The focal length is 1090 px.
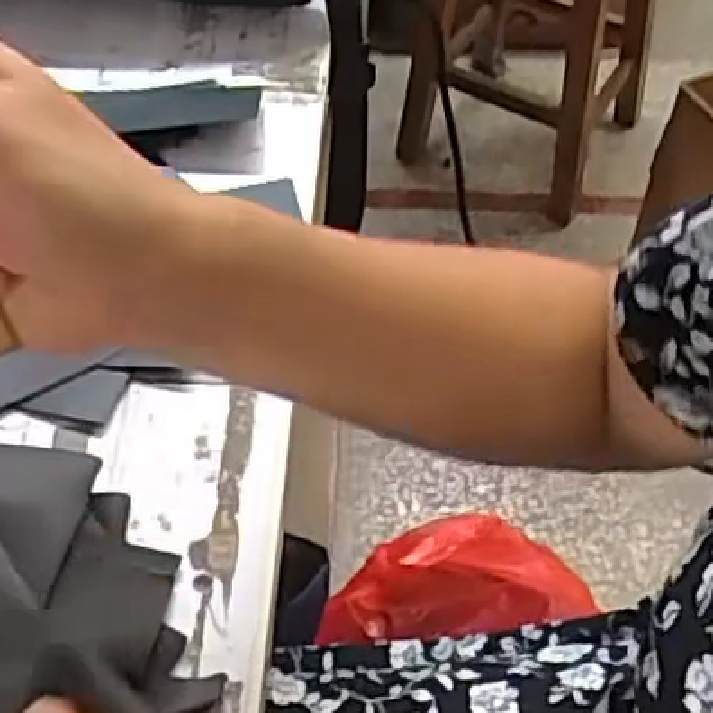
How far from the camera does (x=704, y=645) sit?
33.1 centimetres

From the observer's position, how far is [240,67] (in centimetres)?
63.4

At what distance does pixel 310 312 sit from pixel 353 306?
1.7 cm

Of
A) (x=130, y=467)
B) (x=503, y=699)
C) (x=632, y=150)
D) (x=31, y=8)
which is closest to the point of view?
(x=130, y=467)

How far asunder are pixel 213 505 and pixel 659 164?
108.2 cm

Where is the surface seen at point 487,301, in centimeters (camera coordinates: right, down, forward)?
(4.7, -2.0, 39.4)

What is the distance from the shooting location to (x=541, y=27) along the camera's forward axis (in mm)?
1676

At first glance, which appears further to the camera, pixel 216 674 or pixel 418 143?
pixel 418 143

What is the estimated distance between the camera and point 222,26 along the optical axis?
65.2 cm

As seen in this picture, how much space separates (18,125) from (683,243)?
22.1 centimetres

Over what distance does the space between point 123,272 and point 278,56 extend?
1.217 ft

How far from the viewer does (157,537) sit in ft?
1.505

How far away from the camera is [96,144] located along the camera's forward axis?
0.955 feet

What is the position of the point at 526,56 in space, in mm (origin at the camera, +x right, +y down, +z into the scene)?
(267, -472, 1685)

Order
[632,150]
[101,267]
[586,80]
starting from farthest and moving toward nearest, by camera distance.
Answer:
[632,150]
[586,80]
[101,267]

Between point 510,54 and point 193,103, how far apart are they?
46.53 inches

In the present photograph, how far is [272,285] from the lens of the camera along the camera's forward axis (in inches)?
13.17

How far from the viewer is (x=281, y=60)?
639 millimetres

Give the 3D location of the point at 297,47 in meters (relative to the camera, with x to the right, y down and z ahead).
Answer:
(-0.035, -0.184, 0.647)

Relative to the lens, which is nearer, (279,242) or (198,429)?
(279,242)

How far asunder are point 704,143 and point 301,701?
3.484 feet

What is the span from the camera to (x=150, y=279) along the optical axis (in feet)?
1.011

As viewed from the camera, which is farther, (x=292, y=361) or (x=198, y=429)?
(x=198, y=429)
